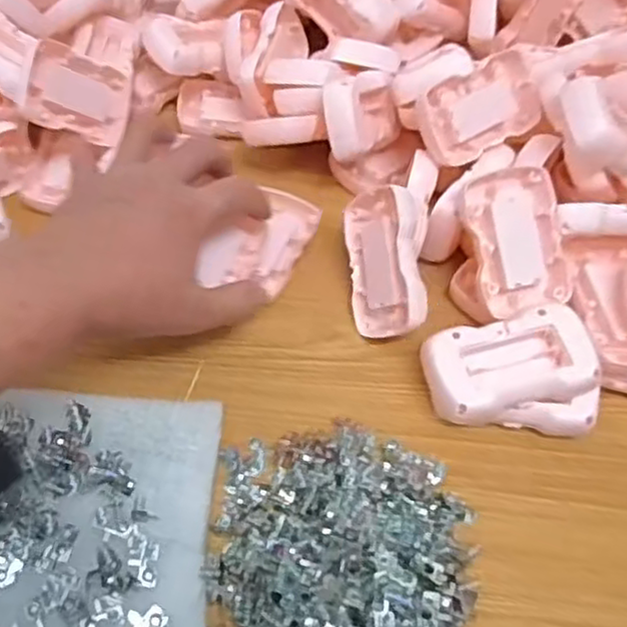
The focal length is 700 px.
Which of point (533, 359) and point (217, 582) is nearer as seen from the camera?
point (217, 582)

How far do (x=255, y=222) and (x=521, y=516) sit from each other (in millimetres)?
228

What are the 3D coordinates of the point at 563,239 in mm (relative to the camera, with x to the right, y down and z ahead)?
(146, -45, 465)

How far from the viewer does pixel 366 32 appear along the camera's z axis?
0.526 m

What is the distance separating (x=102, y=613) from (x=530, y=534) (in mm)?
231

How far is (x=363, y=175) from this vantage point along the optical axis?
1.748ft

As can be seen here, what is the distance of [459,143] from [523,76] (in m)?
0.068

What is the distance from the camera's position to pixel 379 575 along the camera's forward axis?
13.71 inches

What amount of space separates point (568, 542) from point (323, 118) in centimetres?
29.0

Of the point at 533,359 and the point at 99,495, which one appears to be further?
the point at 533,359

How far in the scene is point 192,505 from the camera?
0.365 metres

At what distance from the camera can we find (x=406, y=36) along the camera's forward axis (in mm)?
569

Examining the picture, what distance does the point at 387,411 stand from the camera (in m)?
0.431

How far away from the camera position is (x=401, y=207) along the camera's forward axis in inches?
16.82

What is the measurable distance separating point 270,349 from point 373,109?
198mm

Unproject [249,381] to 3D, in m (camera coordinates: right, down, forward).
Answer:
(-0.041, 0.040, 0.424)

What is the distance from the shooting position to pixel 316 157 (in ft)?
1.780

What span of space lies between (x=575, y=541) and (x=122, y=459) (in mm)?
250

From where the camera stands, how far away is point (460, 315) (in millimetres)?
481

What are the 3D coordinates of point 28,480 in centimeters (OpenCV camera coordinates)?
(-15.1, 8.8, 35.2)
